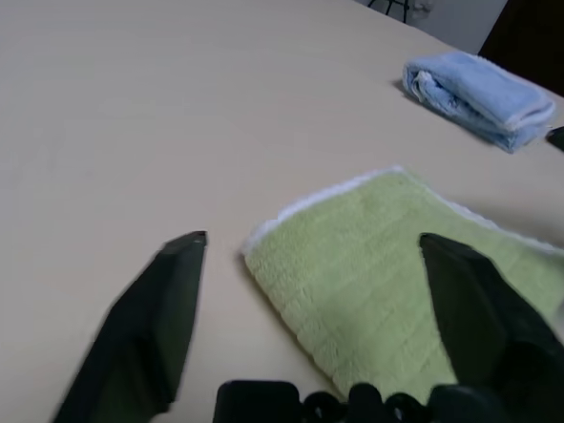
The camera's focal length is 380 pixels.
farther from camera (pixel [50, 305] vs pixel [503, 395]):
Pixel [50, 305]
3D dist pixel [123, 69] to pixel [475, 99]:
37cm
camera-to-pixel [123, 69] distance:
37cm
